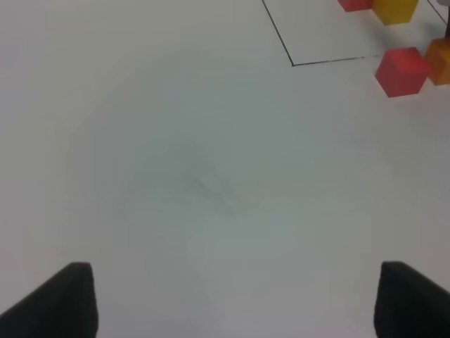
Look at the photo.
The gap from the gripper tips to the red block at 403,70 is around 392 mm.
